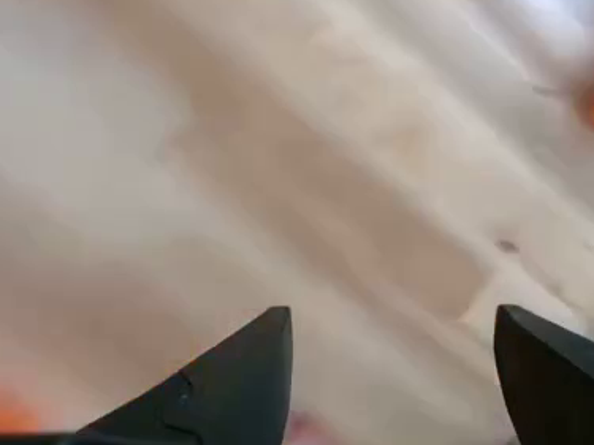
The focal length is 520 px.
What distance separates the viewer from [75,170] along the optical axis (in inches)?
9.22

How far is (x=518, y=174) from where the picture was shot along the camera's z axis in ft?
0.884

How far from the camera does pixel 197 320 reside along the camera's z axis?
9.46 inches

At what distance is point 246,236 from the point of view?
0.245 m

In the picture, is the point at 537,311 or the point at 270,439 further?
the point at 537,311

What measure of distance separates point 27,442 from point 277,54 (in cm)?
23.4

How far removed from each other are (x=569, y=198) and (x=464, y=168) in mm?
67

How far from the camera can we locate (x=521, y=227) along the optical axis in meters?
0.269

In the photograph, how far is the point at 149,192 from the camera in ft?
0.784

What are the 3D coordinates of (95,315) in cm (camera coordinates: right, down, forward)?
(-8.7, 4.1, 23.4)

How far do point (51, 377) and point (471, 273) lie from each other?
204 mm

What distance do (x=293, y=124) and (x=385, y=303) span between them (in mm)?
99

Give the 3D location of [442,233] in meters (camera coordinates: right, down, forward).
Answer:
(0.076, 0.006, 0.261)

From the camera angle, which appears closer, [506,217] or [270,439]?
[270,439]

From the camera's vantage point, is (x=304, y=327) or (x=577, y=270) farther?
(x=577, y=270)

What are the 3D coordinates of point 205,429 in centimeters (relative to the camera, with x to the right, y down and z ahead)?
(-1.0, 2.4, 6.0)

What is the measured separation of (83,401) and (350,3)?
22.3 centimetres

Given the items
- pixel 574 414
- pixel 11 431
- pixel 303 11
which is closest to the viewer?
pixel 574 414

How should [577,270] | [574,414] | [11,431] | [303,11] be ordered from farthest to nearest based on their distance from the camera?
[577,270] > [303,11] > [11,431] > [574,414]

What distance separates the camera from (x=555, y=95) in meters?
0.274

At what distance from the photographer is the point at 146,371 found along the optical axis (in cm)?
23.6

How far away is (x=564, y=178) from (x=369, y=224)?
11.8cm

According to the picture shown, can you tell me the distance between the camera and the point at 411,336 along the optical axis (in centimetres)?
25.7
